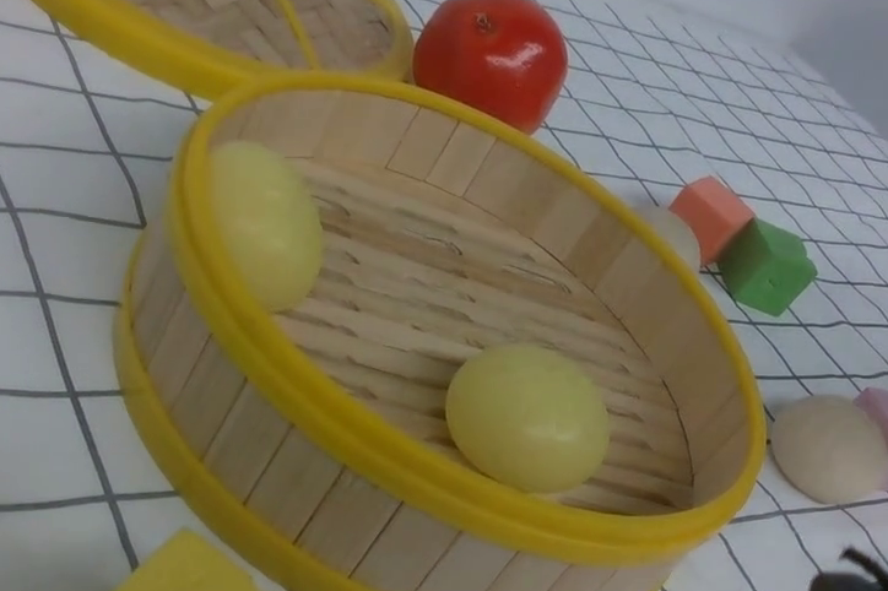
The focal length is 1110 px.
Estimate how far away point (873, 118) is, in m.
1.152
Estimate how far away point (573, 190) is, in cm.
45.9
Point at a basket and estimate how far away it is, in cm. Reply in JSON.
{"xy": [487, 251], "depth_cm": 45.4}
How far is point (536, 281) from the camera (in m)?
0.457
